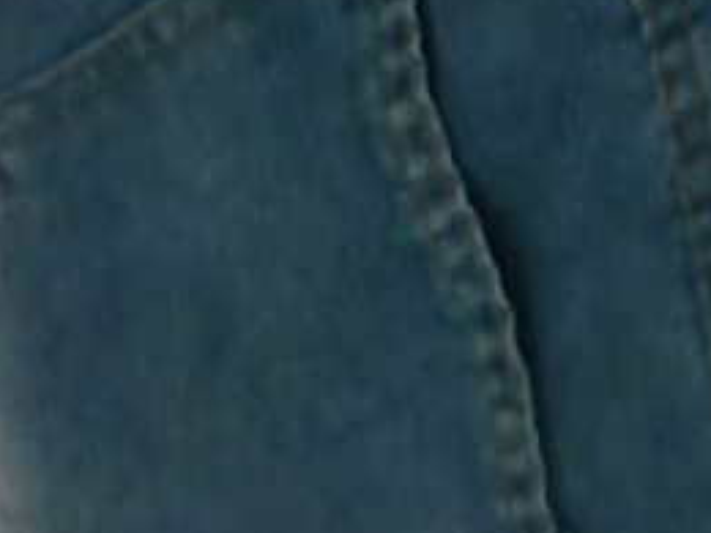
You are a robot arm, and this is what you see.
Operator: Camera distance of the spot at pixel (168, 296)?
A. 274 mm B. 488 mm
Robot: A. 274 mm
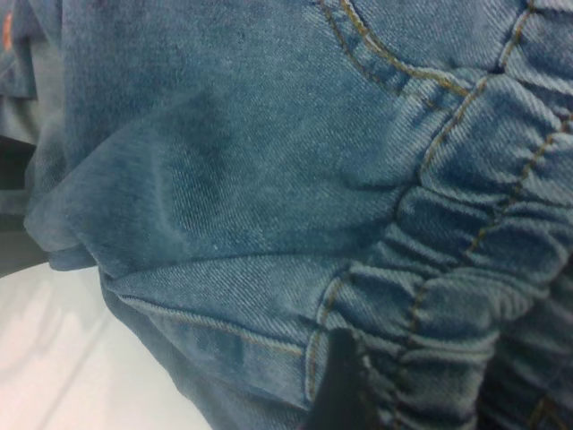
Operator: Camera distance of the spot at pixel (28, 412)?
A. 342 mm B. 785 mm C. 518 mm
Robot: A. 342 mm
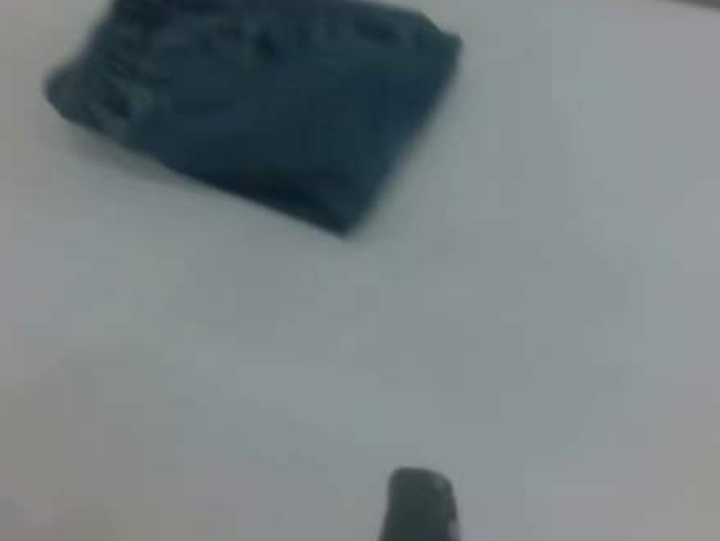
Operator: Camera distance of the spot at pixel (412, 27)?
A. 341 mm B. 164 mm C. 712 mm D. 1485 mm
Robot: C. 712 mm
